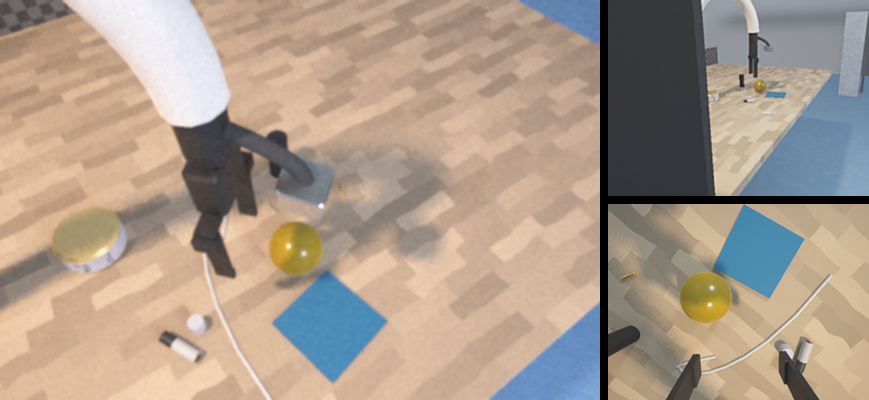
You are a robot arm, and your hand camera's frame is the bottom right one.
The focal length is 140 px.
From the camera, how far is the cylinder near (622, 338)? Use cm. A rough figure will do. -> ~20 centimetres.
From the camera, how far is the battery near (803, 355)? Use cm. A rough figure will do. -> ~21 centimetres.
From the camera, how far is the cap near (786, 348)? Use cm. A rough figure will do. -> ~21 centimetres.
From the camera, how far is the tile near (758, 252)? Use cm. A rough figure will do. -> ~20 centimetres.
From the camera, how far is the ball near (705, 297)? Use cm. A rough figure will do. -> ~15 centimetres.
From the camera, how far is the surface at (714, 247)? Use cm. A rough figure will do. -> ~20 centimetres.
